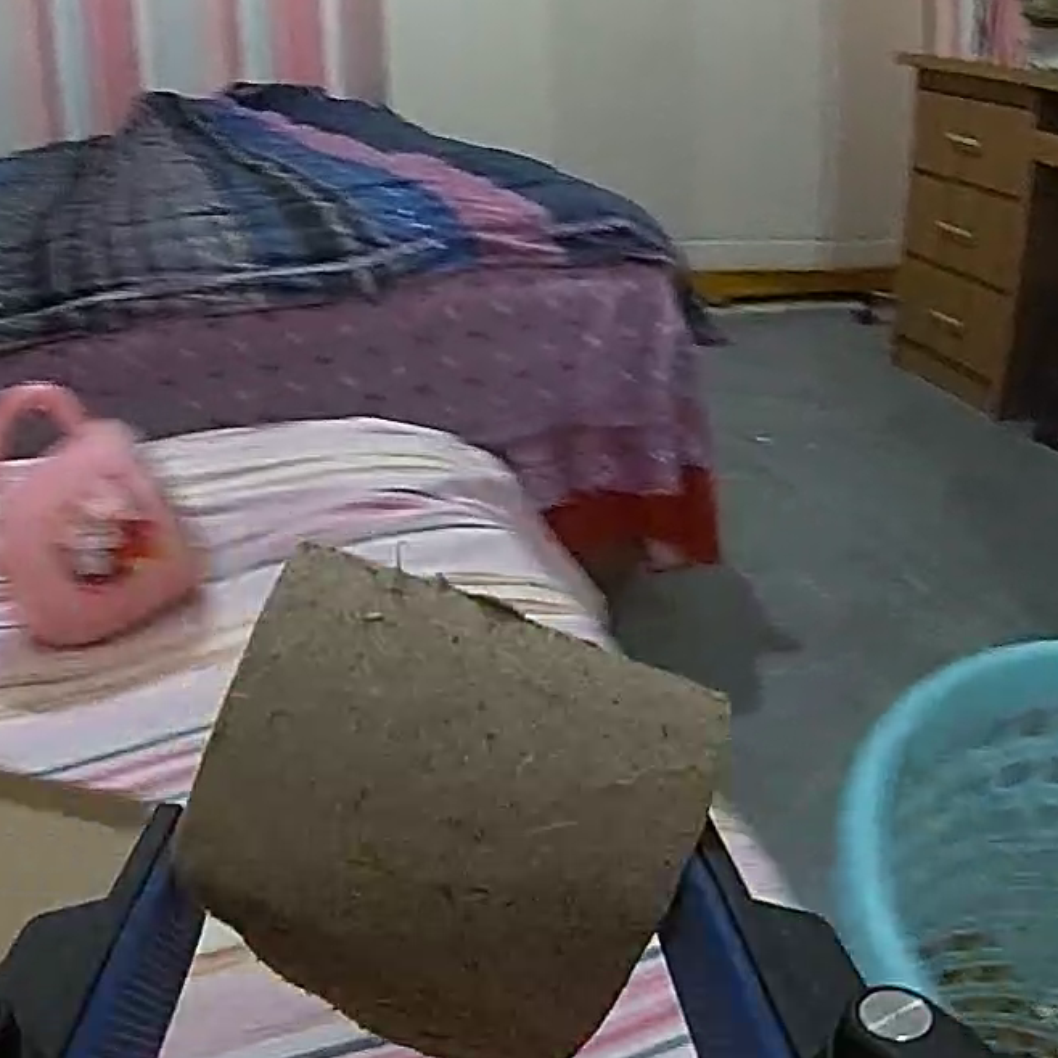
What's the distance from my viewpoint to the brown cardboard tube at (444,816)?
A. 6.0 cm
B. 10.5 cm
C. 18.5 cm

B

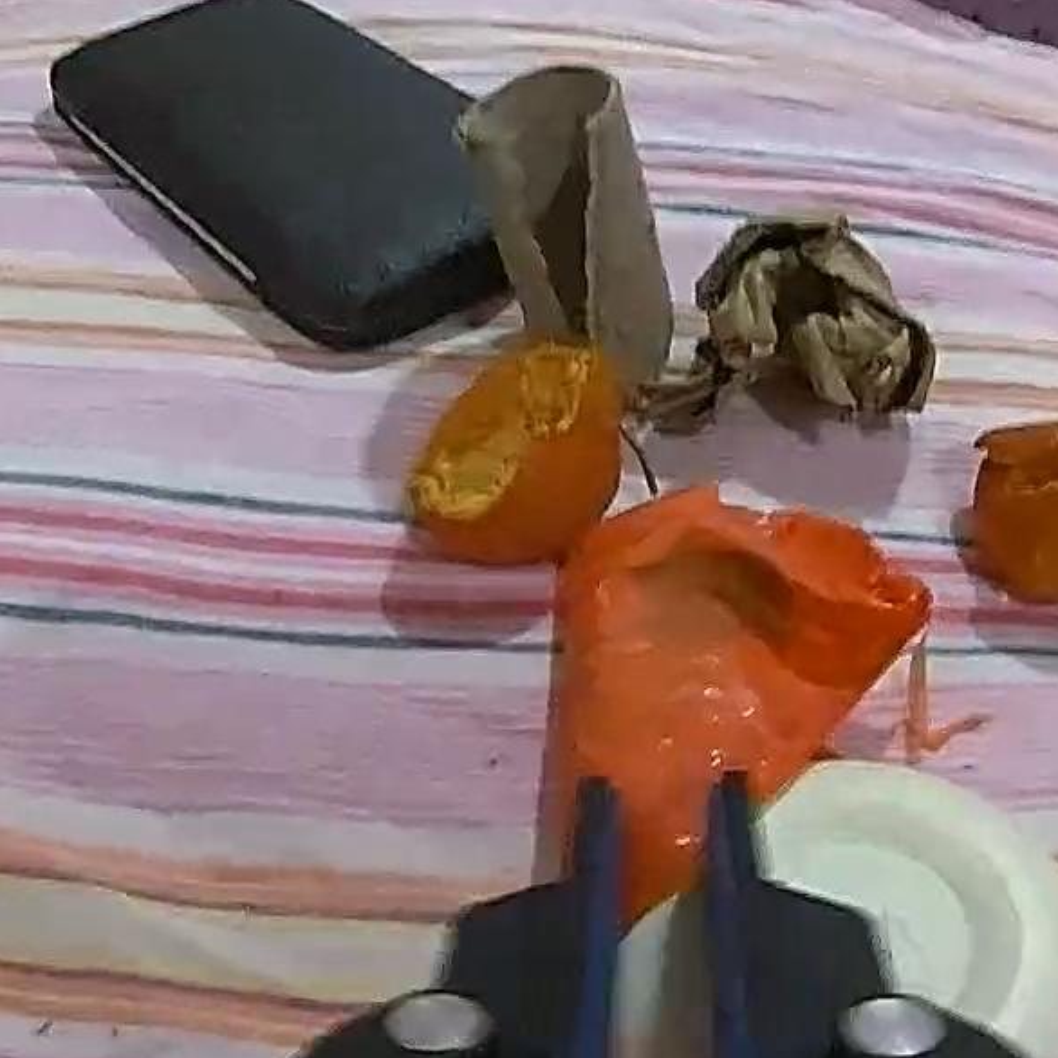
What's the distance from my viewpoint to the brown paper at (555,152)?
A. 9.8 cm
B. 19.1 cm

B

